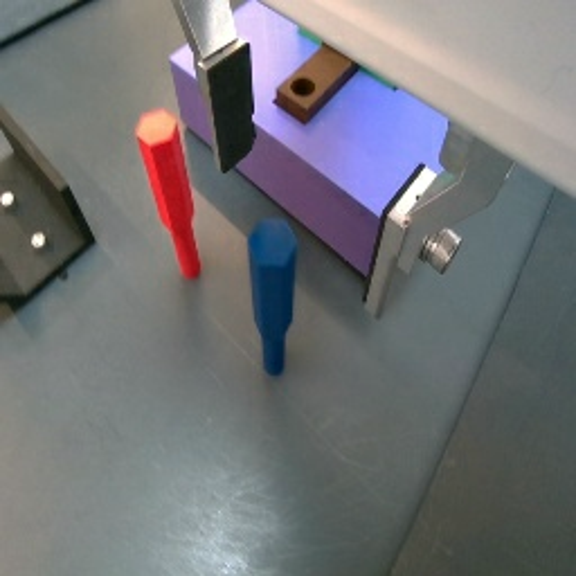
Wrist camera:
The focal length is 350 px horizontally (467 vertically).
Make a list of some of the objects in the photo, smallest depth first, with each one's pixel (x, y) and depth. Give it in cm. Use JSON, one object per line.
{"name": "blue hexagonal peg", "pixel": [271, 244], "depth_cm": 15.8}
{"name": "purple box", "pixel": [338, 172], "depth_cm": 24.3}
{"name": "brown block with hole", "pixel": [304, 93], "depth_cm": 28.0}
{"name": "black metal bracket", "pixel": [43, 228], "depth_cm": 28.3}

